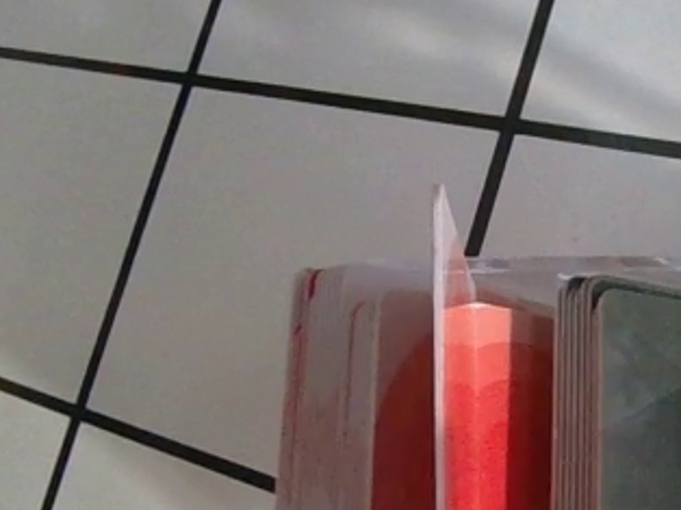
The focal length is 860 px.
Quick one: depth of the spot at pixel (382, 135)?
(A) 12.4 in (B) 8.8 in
B
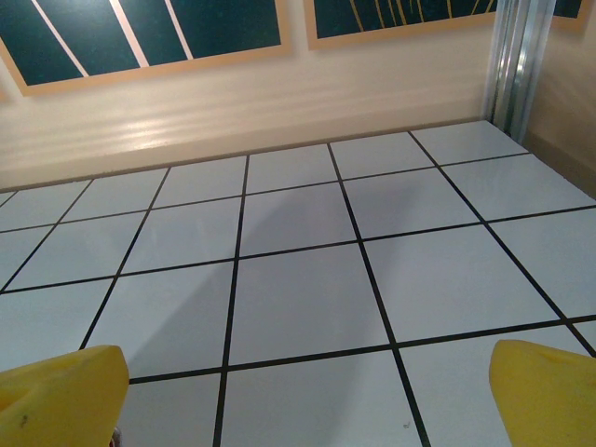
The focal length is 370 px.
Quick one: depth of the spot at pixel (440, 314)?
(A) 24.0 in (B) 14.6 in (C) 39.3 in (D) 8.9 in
D
